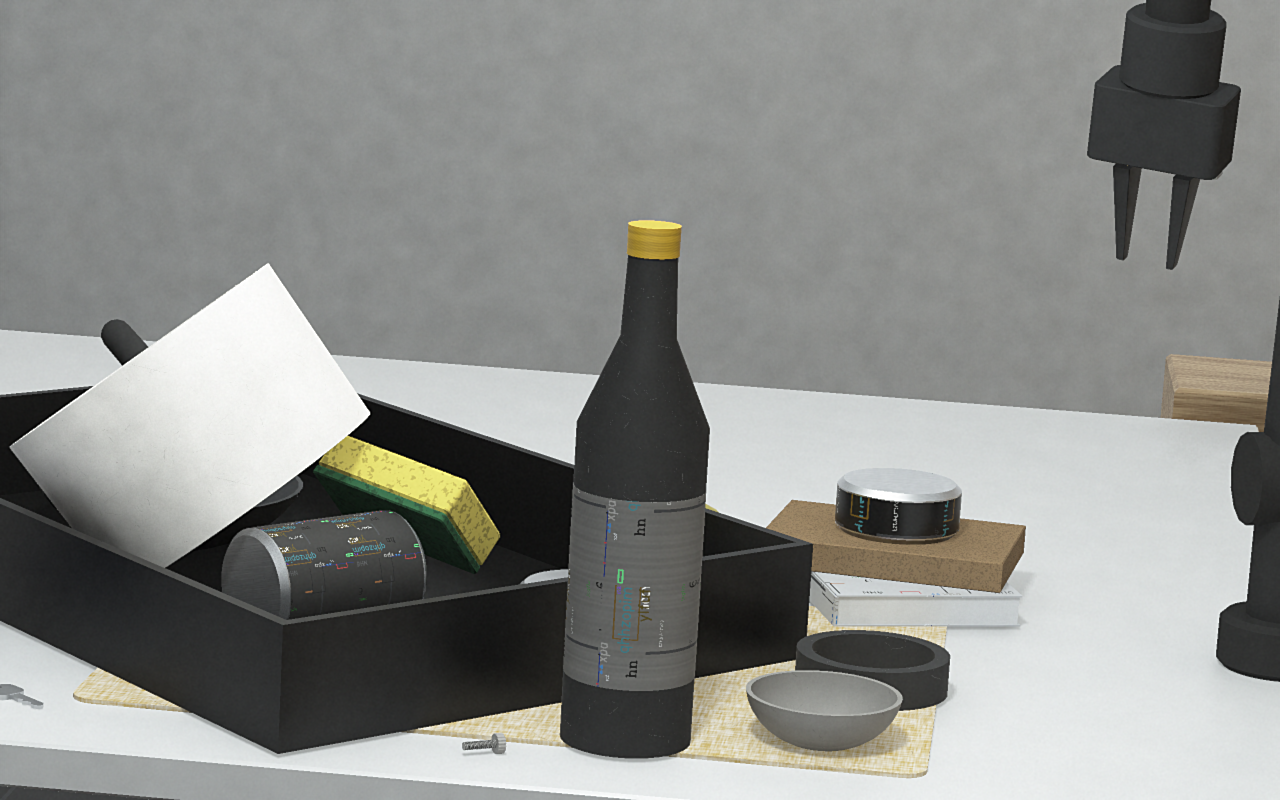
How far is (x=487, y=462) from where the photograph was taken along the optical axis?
2415mm

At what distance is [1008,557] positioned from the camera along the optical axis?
231.4cm

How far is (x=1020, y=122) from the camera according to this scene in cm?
551.5

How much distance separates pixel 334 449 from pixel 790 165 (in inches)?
133.29

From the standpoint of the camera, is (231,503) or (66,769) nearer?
(66,769)

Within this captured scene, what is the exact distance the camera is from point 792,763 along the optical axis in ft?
6.466

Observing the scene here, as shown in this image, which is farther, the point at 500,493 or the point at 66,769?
the point at 500,493

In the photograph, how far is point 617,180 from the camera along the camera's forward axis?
5553mm

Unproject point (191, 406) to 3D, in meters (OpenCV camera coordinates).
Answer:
(-0.272, 0.004, 2.095)

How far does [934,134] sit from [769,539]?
11.128 ft

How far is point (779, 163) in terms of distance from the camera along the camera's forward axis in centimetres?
554.0

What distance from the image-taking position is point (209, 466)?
2.098 metres

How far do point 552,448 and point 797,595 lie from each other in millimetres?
614

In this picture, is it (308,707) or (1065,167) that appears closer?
(308,707)

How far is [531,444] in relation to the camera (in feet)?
9.074

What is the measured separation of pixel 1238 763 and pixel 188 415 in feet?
2.169

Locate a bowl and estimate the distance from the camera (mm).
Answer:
[823,708], 2046 mm

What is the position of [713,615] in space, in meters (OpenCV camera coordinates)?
(0.045, 0.133, 2.129)
